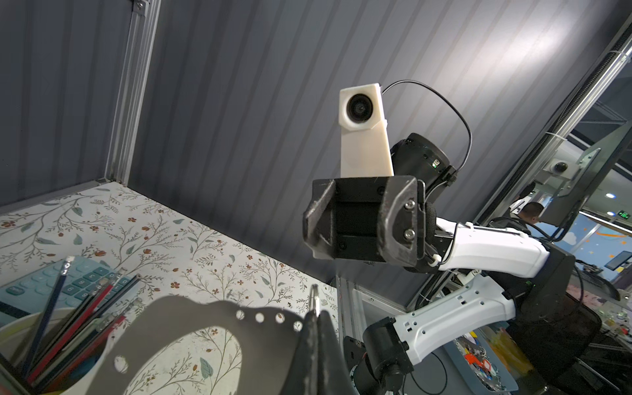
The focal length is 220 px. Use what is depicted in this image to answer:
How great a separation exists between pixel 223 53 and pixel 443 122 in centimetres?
58.8

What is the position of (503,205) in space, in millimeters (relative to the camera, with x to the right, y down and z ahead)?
(522, 21, 618)

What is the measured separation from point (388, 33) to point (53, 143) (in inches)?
30.72

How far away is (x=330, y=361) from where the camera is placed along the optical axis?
0.067 meters

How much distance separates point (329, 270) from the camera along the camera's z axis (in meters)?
0.740

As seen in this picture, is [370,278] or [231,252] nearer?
[231,252]

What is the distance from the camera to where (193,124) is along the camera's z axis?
0.611 m

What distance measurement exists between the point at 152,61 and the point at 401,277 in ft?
3.051

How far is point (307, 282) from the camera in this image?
65.3cm

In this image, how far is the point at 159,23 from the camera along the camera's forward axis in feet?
1.774

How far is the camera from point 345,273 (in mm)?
746

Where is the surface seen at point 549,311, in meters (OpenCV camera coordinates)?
(0.362, 0.165, 0.343)

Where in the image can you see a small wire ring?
(314, 297)

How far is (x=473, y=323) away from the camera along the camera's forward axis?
1.232 ft

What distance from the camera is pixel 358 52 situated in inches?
21.25

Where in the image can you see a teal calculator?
[51,280]

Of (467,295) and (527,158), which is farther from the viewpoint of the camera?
(527,158)

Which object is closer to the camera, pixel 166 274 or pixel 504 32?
pixel 166 274

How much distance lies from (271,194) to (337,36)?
0.419 m
